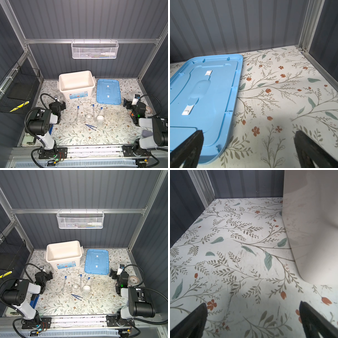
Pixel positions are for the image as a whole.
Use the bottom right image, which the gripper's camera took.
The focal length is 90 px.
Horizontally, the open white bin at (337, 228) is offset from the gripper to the right.
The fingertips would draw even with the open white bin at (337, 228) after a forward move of 0.7 cm.
